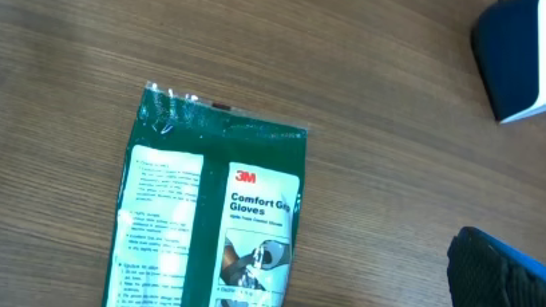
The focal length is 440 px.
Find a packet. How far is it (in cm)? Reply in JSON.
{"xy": [214, 161], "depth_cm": 31.9}
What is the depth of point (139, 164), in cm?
30.1
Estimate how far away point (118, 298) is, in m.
0.27
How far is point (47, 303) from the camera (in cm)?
27.1
